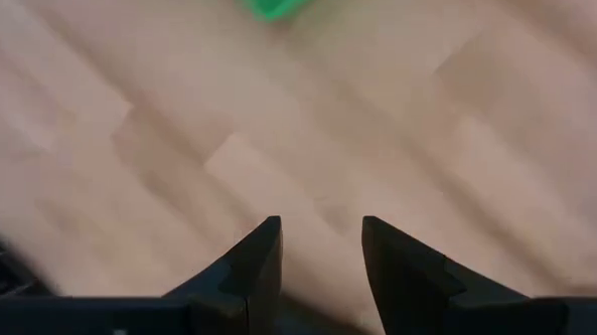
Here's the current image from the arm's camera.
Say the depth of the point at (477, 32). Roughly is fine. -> It's roughly 10 inches from the lens.
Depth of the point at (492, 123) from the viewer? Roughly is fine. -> Around 10 inches.
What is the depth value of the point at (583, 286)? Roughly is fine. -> Approximately 10 inches.
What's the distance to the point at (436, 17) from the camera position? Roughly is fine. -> 10 inches or so.
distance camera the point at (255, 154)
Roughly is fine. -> 11 inches.
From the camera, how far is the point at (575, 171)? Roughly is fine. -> 10 inches or so.
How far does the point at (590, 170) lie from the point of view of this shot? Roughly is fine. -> Its depth is about 10 inches.
